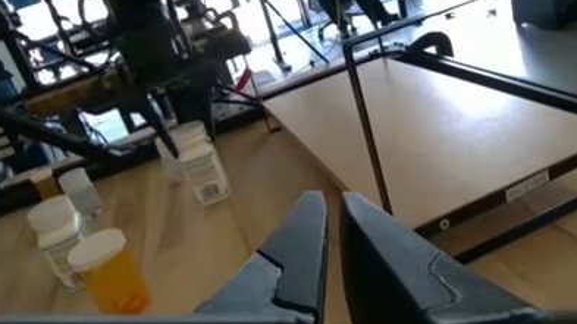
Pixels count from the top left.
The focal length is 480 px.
Along the approach vector, what's the offset from the TCP to the white bottle cap at (97, 248)?
about 0.227 metres

Find the left/right offset of the white bottle cap at (97, 248) relative to the tips of the gripper.
0.169 metres left

From the camera's perspective on the wrist, up or down to point at the white bottle cap at (97, 248)?
down

